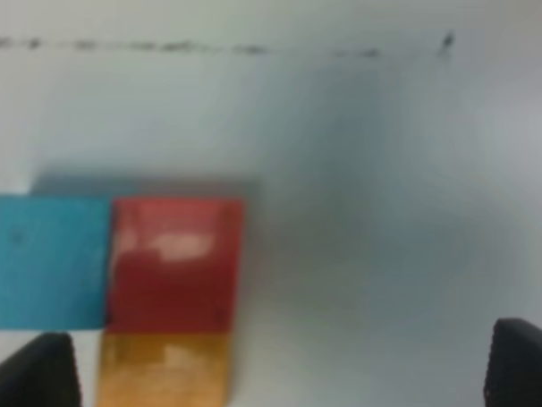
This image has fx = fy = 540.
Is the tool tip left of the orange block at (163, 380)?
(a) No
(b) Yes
(a)
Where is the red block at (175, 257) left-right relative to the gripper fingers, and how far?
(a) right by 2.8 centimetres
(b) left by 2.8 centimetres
(b)
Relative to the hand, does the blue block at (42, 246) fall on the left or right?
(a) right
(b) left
(b)
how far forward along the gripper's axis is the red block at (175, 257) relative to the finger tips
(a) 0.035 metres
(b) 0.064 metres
(b)
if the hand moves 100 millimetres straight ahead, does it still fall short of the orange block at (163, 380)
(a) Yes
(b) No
(b)
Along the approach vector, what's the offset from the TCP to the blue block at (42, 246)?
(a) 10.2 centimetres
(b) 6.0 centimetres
(b)
